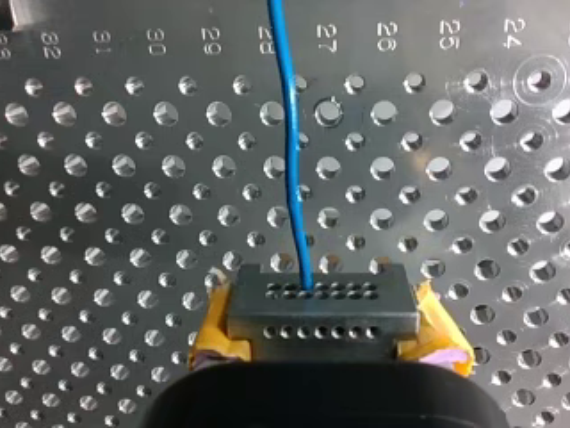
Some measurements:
- I want to know how far the point at column 515, row 220 is from the camera. A rough figure will do.
- 19 cm
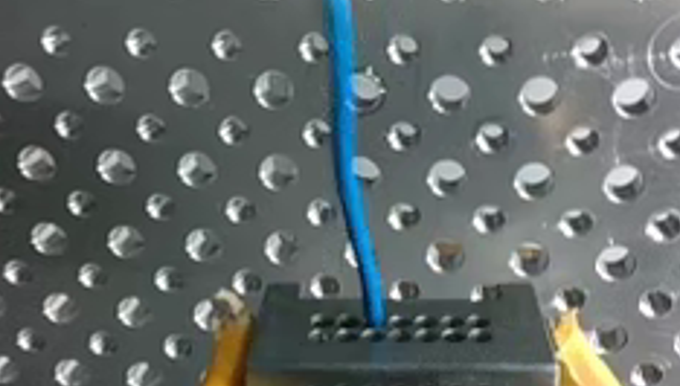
- I want to know how far the point at column 228, row 1 is from the camera. A rough figure will do.
- 20 cm
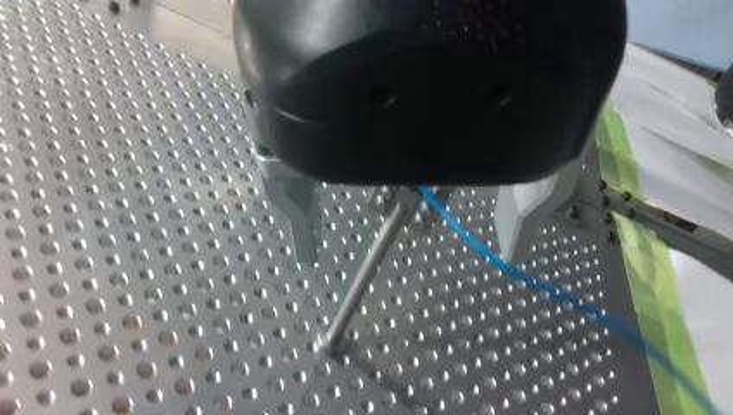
- I want to know how far the point at column 581, row 229 is from the camera. A rough figure will do.
- 49 cm
